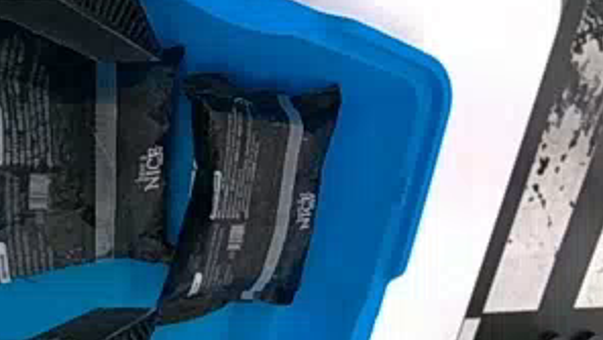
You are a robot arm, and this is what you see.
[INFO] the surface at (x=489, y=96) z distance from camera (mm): 350
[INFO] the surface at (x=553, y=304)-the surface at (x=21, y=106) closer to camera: surface at (x=21, y=106)
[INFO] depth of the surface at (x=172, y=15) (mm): 185
